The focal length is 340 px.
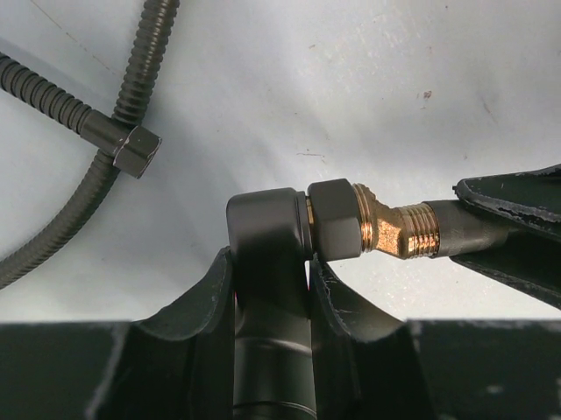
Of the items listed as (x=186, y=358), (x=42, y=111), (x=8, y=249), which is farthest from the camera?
(x=8, y=249)

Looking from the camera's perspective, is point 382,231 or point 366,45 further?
point 366,45

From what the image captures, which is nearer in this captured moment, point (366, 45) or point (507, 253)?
point (507, 253)

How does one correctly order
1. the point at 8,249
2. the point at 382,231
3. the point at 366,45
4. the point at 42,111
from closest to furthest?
the point at 382,231 < the point at 42,111 < the point at 366,45 < the point at 8,249

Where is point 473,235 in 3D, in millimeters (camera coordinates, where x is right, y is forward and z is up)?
(68, 122, -8)

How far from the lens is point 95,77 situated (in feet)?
0.535

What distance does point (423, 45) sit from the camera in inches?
6.81

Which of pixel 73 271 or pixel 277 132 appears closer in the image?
pixel 277 132

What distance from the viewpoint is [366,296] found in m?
0.237

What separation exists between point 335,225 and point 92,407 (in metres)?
0.089

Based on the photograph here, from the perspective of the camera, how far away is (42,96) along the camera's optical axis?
0.144 meters

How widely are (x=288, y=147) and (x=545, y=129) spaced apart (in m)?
0.152

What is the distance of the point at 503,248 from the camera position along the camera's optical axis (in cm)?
12.6

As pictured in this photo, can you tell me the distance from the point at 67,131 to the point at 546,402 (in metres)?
0.202

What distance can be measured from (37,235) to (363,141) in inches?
7.33

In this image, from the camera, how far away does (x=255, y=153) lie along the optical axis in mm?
188

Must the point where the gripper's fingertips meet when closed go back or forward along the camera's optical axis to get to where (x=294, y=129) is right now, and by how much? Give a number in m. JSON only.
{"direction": "forward", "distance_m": 0.035}

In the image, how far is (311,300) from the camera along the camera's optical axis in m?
0.115

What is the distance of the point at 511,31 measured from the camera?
17.4 cm

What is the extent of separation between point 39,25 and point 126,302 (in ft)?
0.512

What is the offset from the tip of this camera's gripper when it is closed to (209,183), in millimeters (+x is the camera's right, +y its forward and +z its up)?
(-39, 42, 34)

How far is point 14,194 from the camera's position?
182 mm

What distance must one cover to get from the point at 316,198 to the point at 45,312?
0.201 m

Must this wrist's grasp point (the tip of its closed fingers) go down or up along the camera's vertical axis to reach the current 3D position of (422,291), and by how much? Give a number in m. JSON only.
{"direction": "down", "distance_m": 0.038}

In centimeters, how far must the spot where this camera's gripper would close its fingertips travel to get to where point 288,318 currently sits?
3.4

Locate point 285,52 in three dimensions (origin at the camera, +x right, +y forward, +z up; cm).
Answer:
(0.1, 16.8, 7.9)

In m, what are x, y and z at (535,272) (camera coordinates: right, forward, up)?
(0.087, 0.117, -0.021)
